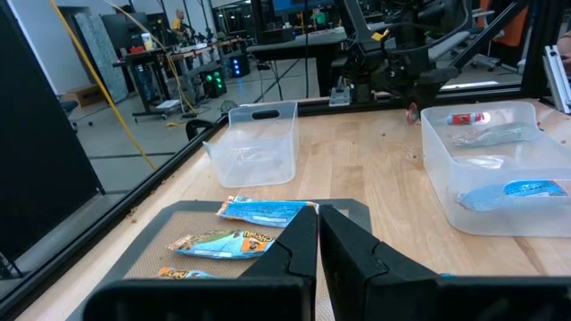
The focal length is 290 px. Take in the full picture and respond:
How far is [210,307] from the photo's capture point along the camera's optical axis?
0.036 m

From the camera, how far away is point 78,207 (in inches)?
84.42

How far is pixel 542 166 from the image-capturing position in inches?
14.71

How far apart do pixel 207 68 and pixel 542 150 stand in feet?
15.274

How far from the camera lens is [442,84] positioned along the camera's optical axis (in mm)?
539

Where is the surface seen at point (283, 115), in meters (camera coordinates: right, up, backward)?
(-0.010, 0.104, -0.628)

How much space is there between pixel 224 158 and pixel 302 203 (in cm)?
15.7

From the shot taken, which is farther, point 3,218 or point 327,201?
point 3,218

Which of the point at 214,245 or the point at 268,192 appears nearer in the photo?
the point at 214,245

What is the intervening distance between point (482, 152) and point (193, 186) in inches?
18.70

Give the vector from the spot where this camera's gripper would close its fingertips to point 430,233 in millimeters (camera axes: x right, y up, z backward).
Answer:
(148, -58, -208)

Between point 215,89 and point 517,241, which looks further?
point 215,89

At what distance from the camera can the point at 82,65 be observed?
5174 mm

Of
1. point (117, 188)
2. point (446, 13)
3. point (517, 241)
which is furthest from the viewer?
point (117, 188)

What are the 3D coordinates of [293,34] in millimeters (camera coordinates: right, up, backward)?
(22, 538, -1197)

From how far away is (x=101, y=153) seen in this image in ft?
10.736

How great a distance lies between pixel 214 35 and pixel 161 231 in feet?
16.299

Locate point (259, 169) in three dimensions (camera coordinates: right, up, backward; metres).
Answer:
(-0.046, -0.010, -0.461)

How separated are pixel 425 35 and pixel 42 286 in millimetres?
685

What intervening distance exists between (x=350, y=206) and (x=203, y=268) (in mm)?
195

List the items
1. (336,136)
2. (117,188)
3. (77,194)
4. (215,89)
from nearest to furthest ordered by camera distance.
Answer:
1. (336,136)
2. (77,194)
3. (117,188)
4. (215,89)

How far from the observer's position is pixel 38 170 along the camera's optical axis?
1870 millimetres

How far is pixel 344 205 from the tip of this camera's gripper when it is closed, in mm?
285

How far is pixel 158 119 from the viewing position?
13.959 ft

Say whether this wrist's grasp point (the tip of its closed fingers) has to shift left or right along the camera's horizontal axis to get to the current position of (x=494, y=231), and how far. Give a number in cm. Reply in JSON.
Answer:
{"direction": "right", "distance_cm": 20.6}

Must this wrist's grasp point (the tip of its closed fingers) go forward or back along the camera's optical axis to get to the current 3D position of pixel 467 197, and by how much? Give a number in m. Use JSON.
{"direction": "forward", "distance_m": 0.183}

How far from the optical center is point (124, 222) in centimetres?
42.7
